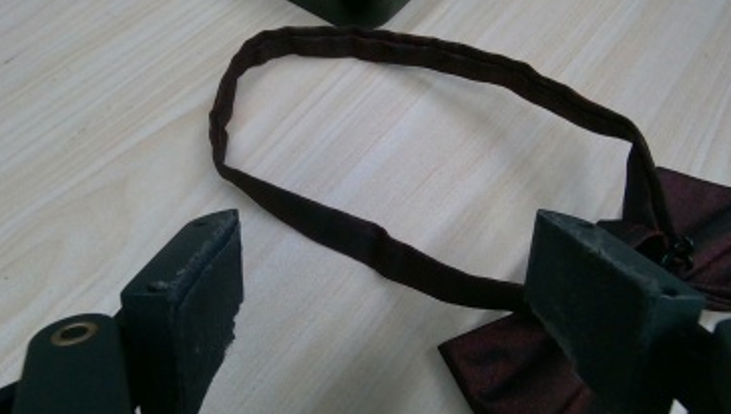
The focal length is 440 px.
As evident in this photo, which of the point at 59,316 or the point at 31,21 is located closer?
the point at 59,316

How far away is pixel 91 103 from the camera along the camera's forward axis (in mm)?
177

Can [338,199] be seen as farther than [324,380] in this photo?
Yes

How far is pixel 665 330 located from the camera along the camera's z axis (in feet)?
0.219

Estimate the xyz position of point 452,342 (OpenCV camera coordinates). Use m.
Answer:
(0.027, 0.042, 0.135)

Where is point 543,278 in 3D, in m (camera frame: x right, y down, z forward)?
(0.037, 0.015, 0.091)

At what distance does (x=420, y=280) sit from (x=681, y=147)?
12.3 cm

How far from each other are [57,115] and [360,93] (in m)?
0.126

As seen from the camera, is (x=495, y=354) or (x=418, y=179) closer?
(x=495, y=354)

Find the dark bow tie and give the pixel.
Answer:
[565, 370]

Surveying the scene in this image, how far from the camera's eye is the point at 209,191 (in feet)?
0.524

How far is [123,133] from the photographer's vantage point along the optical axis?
0.171 metres

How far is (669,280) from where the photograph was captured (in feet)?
0.228

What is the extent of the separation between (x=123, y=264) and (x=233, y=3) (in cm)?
13.5

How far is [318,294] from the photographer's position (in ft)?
0.472

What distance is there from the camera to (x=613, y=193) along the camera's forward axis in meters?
0.166

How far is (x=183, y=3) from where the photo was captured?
20.6 cm

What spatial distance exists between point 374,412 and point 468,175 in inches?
3.56
